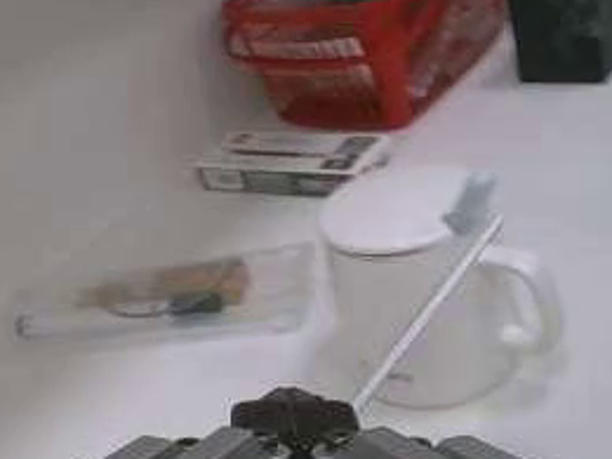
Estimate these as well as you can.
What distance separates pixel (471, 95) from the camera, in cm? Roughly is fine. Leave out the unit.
77

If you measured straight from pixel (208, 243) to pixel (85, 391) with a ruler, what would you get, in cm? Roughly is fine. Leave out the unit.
16

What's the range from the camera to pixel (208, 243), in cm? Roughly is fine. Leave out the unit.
67

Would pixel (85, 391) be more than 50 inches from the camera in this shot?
no

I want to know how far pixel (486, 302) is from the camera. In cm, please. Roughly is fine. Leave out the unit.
44

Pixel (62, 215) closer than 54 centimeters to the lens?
no

